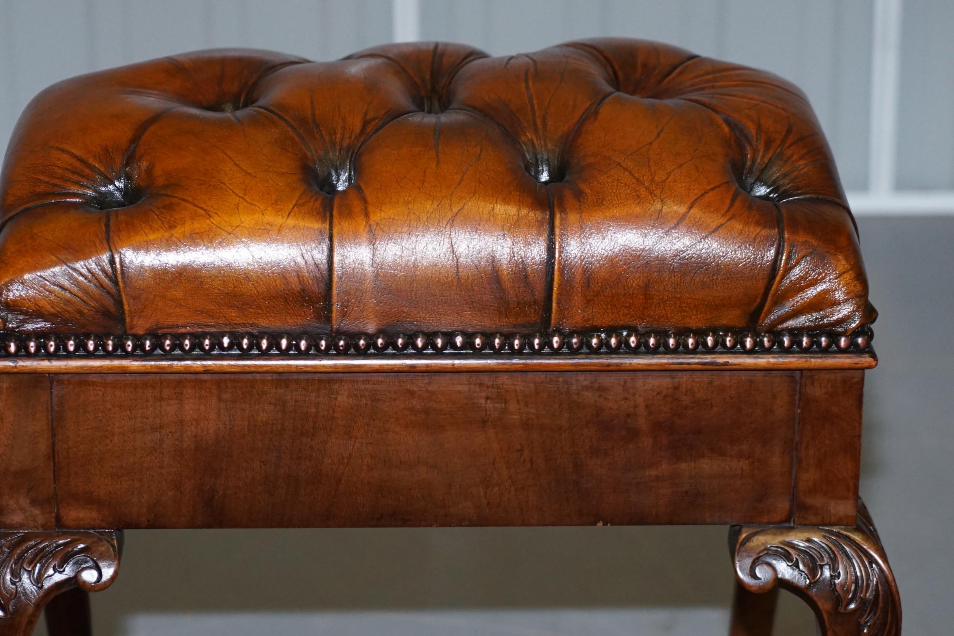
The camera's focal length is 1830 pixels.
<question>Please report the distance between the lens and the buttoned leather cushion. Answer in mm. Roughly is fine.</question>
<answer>1048 mm</answer>
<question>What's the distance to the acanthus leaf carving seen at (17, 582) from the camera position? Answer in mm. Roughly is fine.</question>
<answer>1064 mm</answer>
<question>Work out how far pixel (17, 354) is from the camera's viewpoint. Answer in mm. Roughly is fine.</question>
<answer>1035 mm</answer>
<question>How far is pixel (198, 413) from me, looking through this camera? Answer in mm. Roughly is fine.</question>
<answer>1052 mm</answer>
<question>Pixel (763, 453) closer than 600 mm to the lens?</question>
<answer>No</answer>
